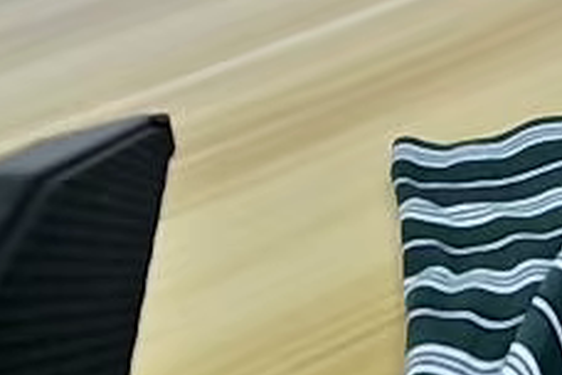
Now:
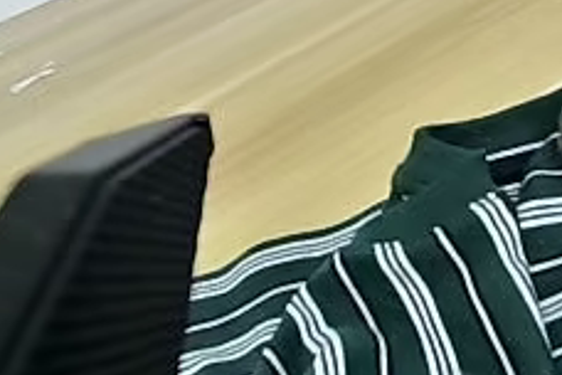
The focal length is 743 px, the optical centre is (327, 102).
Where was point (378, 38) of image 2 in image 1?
out of view
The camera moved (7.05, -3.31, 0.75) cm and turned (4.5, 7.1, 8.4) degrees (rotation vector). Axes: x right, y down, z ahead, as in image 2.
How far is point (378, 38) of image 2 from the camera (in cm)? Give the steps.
Same point in image 1: out of view, so can't triangulate
Estimated depth ~ 40.5 cm
